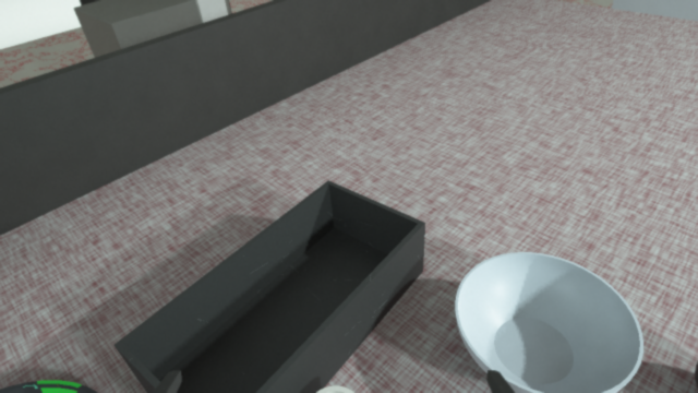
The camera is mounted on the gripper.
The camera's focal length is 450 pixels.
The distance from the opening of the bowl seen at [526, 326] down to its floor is 4.6 cm.
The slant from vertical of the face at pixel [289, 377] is 0°.
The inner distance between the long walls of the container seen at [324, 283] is 10.9 cm.
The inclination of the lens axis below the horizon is 38°.
